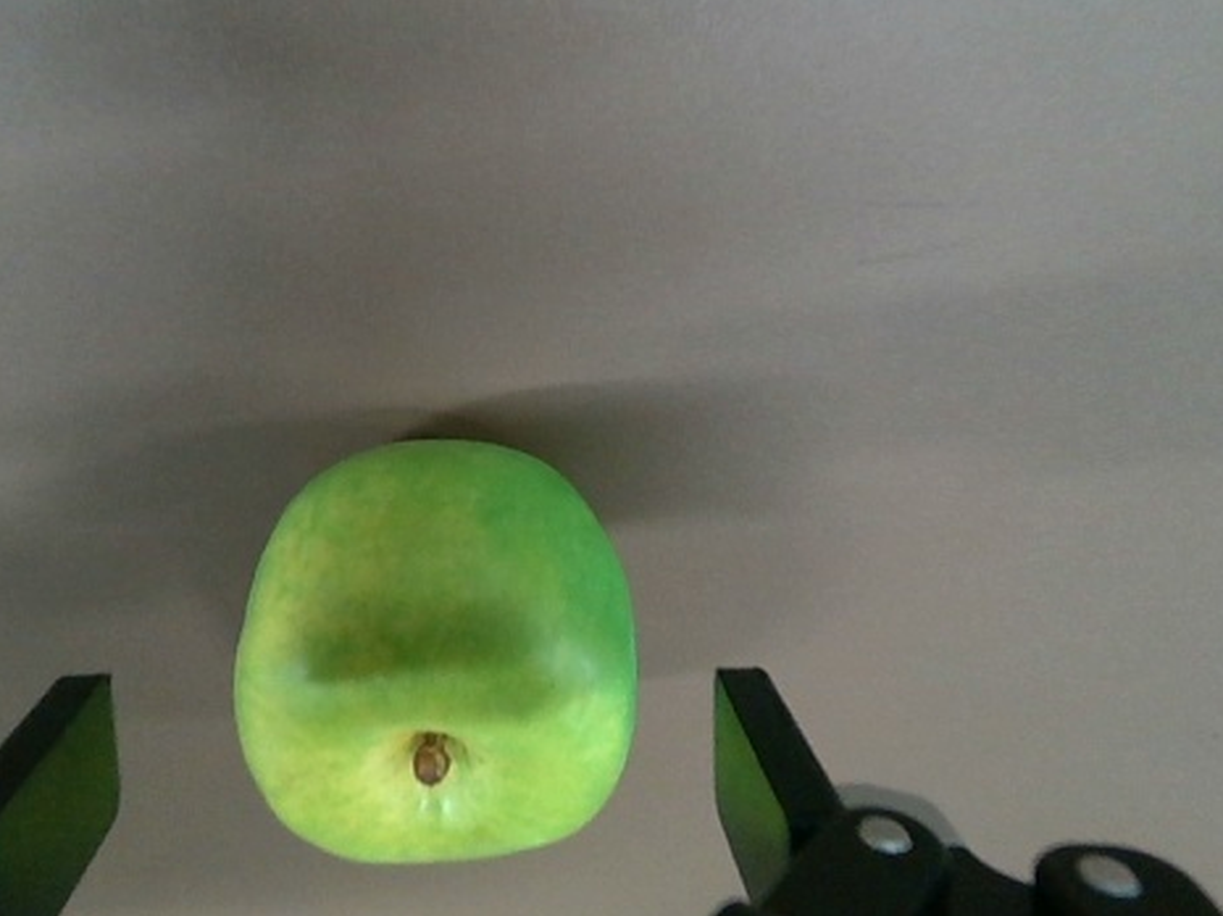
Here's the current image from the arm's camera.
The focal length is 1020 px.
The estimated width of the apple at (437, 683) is 2.9 inches.
